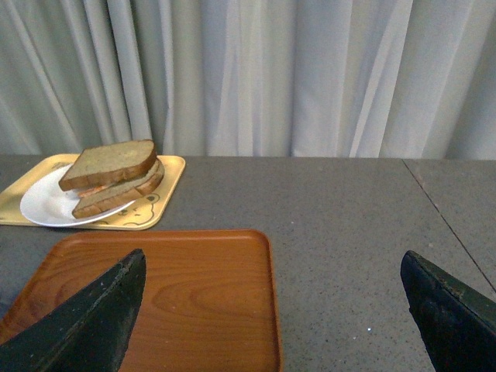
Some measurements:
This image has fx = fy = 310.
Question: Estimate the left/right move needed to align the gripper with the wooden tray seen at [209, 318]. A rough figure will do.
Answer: left 2 in

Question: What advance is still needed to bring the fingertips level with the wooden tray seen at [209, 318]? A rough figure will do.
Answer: 6 in

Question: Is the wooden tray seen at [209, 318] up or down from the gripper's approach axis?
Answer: down

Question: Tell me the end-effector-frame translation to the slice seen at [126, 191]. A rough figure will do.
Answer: left 8 in / down 6 in / forward 13 in

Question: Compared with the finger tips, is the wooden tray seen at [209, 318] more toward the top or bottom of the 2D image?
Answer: bottom

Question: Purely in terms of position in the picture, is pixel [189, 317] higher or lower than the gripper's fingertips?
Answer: lower

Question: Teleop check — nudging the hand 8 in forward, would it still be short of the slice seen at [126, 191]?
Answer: yes

